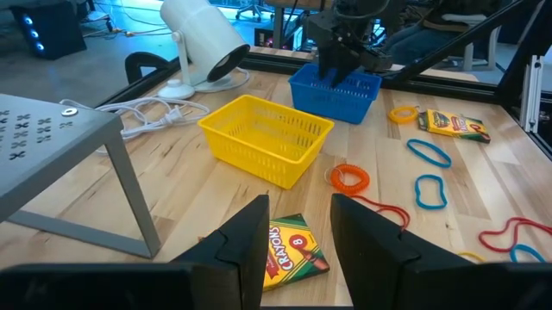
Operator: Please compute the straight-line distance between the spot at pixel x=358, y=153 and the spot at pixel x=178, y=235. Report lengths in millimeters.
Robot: about 280 mm
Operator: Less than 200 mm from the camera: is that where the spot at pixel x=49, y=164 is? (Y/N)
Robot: Y
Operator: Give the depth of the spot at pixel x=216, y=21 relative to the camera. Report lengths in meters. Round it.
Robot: about 0.51 m
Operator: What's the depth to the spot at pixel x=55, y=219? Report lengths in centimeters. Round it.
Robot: about 30 cm
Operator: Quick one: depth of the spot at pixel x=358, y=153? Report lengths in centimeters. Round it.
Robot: about 43 cm
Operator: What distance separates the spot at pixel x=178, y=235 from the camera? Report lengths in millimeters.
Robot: about 292 mm
